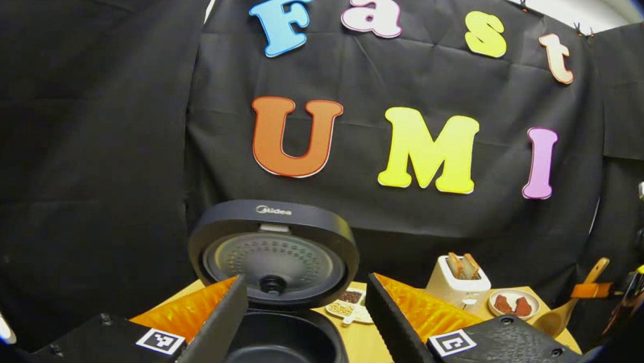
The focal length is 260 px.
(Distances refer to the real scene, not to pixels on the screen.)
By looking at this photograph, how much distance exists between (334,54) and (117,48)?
0.75 metres

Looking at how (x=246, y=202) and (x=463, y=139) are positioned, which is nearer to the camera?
(x=246, y=202)

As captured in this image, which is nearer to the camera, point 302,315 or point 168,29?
point 302,315

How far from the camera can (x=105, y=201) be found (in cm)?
59.8

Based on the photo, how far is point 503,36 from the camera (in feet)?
2.18

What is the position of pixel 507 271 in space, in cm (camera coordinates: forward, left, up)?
(70.8, -67.9, -38.5)

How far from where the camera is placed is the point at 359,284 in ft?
2.32

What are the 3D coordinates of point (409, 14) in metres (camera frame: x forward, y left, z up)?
(0.733, -0.339, 0.710)

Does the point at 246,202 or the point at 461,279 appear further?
the point at 461,279

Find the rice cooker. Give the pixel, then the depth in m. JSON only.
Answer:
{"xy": [278, 327], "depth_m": 0.369}

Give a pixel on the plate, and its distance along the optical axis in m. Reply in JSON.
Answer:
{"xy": [511, 303], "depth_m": 0.506}

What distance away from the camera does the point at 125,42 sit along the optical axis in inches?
20.14

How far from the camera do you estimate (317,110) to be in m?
0.84

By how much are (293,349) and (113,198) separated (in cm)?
72.3

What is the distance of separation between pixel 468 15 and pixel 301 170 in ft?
3.17

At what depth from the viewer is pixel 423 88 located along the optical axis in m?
0.78

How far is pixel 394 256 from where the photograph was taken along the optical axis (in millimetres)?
813

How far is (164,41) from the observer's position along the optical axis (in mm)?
644

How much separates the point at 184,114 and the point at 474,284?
1.07 meters
